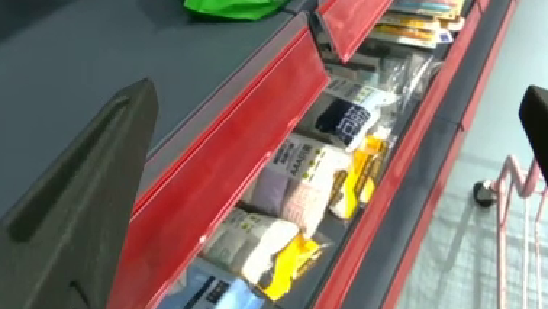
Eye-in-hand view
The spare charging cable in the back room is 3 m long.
(1) Which of the point at <168, 35> and the point at <325, 135> is the camera farther from?
Solution: The point at <325, 135>
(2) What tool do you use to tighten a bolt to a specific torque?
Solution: A torque wrench
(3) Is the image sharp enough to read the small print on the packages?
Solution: No, the image is low-resolution and a bit blurry, so the small print can't be read.
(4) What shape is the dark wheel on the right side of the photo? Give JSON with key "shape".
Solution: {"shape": "round"}
(5) is the point at <464, 272> nearer to camera compared to the shelf at pixel <16, 70>
Return a boolean.
Solution: False
(6) For this image, determine the depth of the point at <102, 52>. No need to be exact. Say it as you would aloud.
Solution: Twenty-eight centimetres
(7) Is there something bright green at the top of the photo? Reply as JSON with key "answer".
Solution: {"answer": "yes"}
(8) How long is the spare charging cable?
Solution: The spare charging cable is 3 m long.
